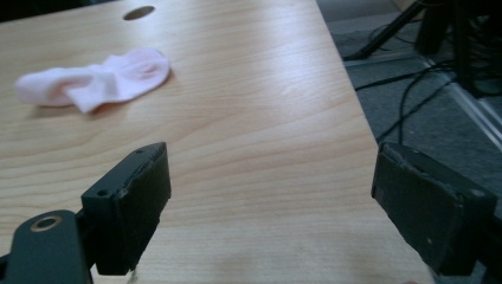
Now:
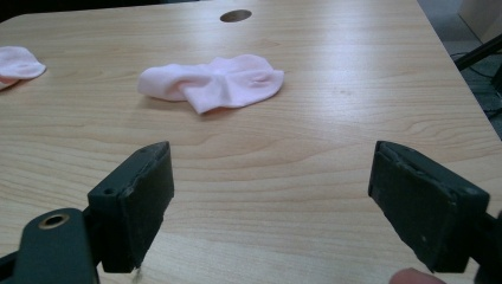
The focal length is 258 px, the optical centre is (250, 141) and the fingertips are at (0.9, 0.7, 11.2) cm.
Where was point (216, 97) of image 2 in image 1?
[98, 94]
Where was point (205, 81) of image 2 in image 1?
[87, 80]
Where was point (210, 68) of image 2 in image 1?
[102, 67]
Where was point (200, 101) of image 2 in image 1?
[83, 100]
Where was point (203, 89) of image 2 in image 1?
[86, 88]
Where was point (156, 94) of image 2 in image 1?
[39, 100]
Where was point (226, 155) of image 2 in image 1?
[110, 148]
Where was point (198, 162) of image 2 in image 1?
[81, 161]
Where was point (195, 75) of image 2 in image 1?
[75, 75]
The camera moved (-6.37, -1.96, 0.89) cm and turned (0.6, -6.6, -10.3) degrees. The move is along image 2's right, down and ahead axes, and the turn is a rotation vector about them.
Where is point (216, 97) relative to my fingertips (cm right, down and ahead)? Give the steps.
Match in image 1: (98, 94)
Lens distortion: small
With the camera's turn undone = (98, 94) rotated by (-0.6, 6.6, 10.3) degrees = (146, 77)
Disparity in x = 146 - 216 = -70 px
Pixels from centre = 146 - 250 = -104 px
Depth = (focal length * move right - pixels from centre * move ahead) / disparity = (258 * (-6.37) - (-104) * 0.89) / (-70) = (-1643.46 - (-92.56)) / (-70) = -1550.9 / (-70) = 22.2 cm
Right of the camera = (x - centre x) * depth / focal length = (216 - 250) * 22.2 / 258 = -2.9 cm
Down from the camera = (y - centre y) * depth / focal length = (97 - 141) * 22.2 / 258 = -3.8 cm
From the fingertips = (right, down, depth) - fingertips = (-2.9, -3.8, 22.2) - (0.9, 0.7, 11.2) = (-3.8, -4.5, 11.0) cm
Between the fingers? no
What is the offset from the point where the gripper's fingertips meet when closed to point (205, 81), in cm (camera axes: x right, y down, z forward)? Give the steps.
Match in image 1: (87, 80)
Lens distortion: small
With the camera's turn undone = (87, 80) rotated by (-0.6, 6.6, 10.3) degrees = (138, 63)
Disparity in x = 138 - 205 = -67 px
Pixels from centre = 138 - 250 = -112 px
Depth = (focal length * move right - pixels from centre * move ahead) / disparity = (258 * (-6.37) - (-112) * 0.89) / (-67) = (-1643.46 - (-99.68)) / (-67) = -1543.78 / (-67) = 23.0 cm
Right of the camera = (x - centre x) * depth / focal length = (205 - 250) * 23.0 / 258 = -4.0 cm
Down from the camera = (y - centre y) * depth / focal length = (81 - 141) * 23.0 / 258 = -5.3 cm
From the fingertips = (right, down, depth) - fingertips = (-4.0, -5.3, 23.0) - (0.9, 0.7, 11.2) = (-4.9, -6.0, 11.8) cm
Between the fingers? no
